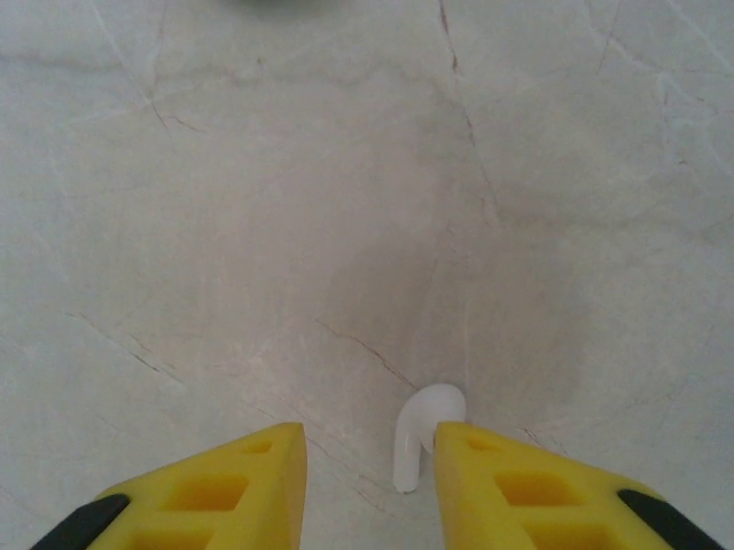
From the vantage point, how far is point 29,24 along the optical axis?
10.7 cm

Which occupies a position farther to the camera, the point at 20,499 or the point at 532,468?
the point at 20,499

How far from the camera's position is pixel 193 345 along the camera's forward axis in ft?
0.398

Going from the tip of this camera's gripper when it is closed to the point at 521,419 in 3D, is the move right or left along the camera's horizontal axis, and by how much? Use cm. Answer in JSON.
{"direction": "right", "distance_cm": 3.6}

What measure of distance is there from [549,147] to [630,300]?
36mm

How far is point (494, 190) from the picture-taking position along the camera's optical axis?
3.70 inches

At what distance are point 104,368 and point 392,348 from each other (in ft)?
0.281

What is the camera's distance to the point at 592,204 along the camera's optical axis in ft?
0.297

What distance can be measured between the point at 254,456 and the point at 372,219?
5.4cm

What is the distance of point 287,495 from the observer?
7.5 centimetres

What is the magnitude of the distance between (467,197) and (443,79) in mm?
24

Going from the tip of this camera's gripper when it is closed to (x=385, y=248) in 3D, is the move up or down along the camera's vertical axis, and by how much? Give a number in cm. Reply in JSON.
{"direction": "up", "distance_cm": 4.2}

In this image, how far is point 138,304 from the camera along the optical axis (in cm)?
12.2

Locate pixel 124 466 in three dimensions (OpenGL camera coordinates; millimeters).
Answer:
(-74, -59, -139)

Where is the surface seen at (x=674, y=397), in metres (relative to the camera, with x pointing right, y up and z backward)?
(0.068, -0.026, -0.097)

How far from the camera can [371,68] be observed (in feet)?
0.306

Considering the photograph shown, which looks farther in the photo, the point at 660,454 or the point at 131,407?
the point at 131,407

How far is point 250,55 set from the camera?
0.321ft

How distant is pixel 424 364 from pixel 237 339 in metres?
0.049

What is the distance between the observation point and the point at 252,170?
10.5 centimetres

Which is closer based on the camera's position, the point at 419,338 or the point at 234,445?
the point at 234,445

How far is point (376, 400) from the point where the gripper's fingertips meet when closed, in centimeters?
2.1

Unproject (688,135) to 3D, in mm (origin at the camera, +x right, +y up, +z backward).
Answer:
(62, 27, -84)

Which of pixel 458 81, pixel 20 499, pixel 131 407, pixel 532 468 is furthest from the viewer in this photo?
pixel 20 499

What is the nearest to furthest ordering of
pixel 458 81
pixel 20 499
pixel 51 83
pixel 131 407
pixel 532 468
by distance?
pixel 532 468 < pixel 458 81 < pixel 51 83 < pixel 131 407 < pixel 20 499

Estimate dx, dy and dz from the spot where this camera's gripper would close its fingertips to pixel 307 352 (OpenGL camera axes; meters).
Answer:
(-0.015, 0.016, -0.021)
